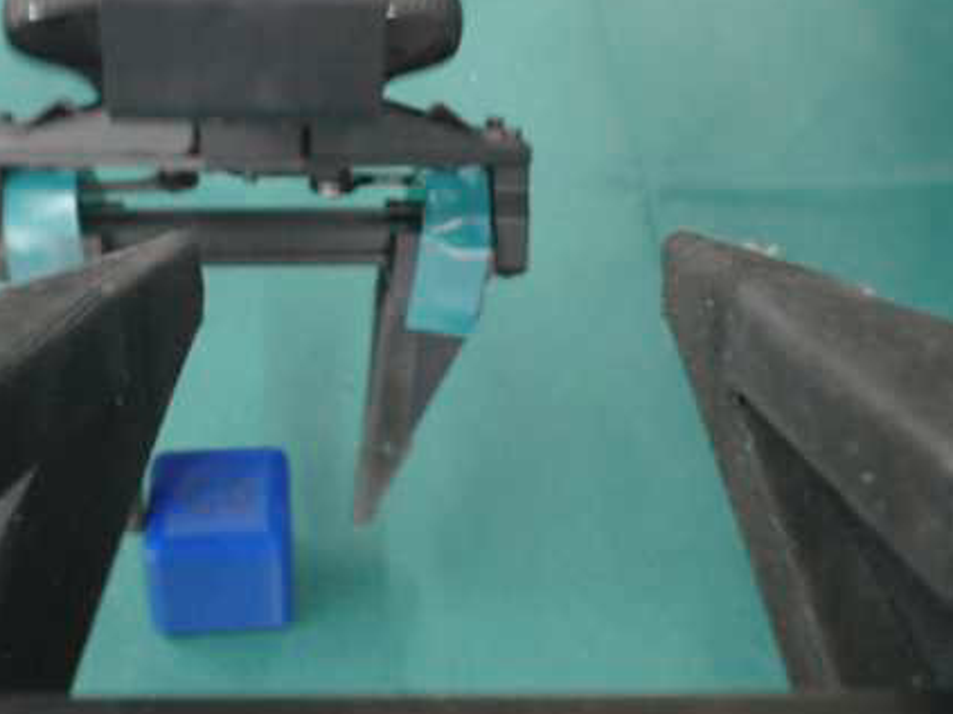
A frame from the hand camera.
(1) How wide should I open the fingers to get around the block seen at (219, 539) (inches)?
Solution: ~1.4 in.
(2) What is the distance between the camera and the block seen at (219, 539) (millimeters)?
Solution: ~365 mm.
